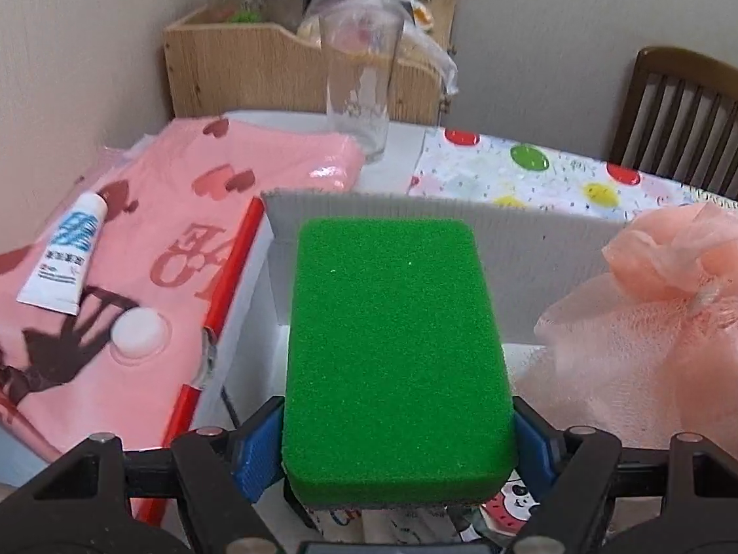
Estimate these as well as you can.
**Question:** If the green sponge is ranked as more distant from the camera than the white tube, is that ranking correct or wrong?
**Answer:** Wrong

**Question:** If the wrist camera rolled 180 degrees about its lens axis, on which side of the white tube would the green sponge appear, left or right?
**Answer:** Left

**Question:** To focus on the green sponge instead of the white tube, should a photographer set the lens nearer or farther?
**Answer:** Nearer

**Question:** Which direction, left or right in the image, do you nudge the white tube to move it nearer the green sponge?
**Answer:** Right

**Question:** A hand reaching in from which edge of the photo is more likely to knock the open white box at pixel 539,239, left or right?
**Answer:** Right

